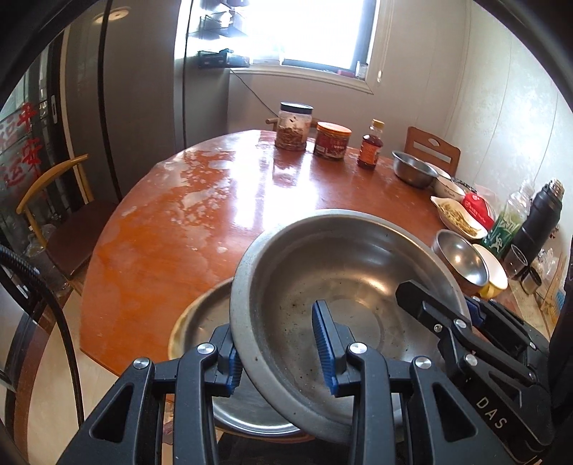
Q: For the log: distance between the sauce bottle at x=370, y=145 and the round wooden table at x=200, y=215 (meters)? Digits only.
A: 0.49
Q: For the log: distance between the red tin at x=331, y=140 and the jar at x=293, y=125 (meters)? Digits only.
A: 0.11
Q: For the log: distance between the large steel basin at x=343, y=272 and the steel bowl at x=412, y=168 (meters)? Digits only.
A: 0.55
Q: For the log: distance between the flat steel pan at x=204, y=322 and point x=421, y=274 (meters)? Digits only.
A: 0.17
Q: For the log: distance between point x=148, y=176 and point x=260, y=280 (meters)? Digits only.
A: 0.45
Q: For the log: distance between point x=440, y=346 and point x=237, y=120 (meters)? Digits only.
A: 1.56
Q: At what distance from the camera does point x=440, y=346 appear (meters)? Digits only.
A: 0.09
